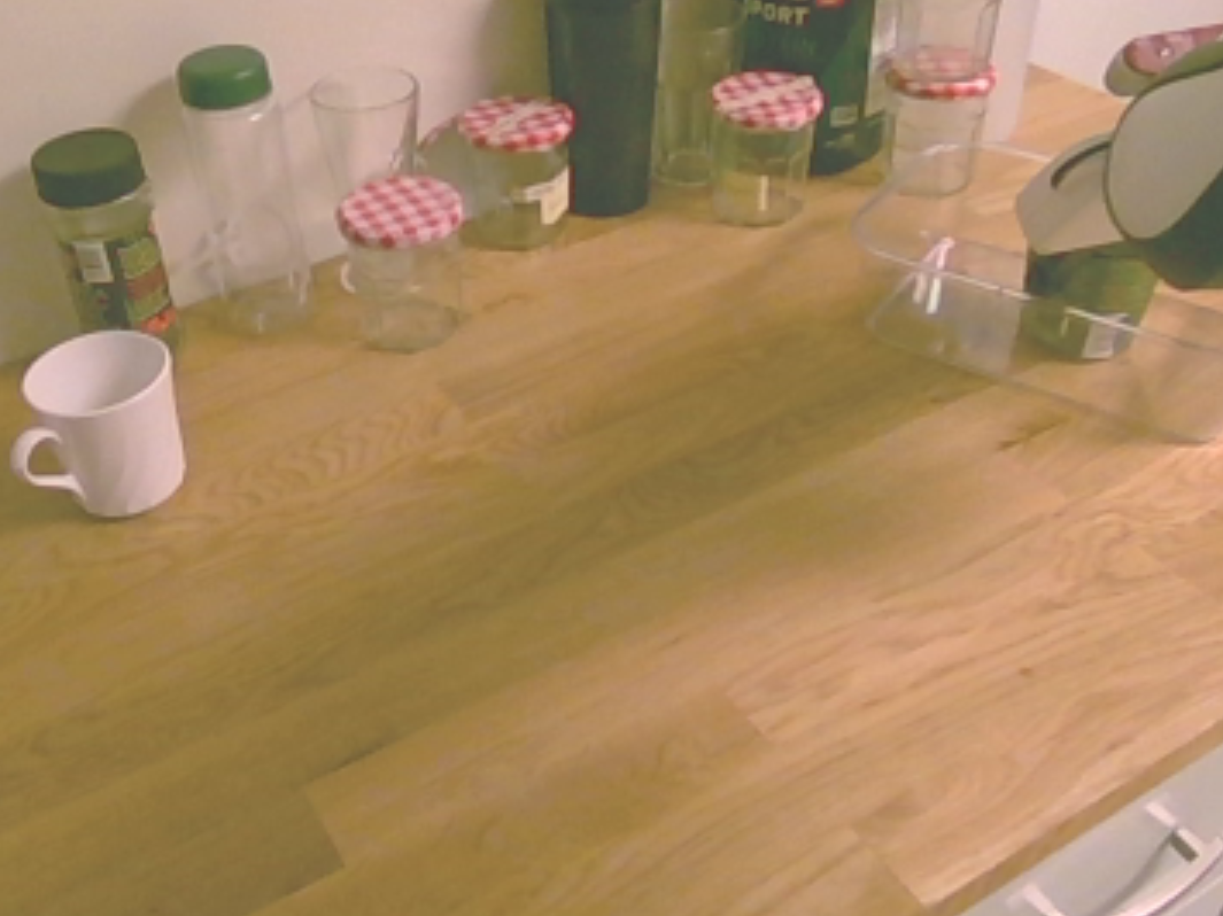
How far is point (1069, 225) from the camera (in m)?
0.713
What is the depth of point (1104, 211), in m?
0.706
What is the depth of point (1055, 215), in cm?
71.4
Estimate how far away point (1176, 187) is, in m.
0.545
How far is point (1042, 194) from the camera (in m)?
0.722
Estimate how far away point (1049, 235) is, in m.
0.724
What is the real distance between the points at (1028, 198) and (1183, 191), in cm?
19.4
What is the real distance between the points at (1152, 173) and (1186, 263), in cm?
3.9
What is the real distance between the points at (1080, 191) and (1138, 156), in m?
0.133
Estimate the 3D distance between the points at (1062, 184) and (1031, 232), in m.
0.042
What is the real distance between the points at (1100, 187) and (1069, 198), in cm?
1.9
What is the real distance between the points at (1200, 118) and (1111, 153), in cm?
14.7
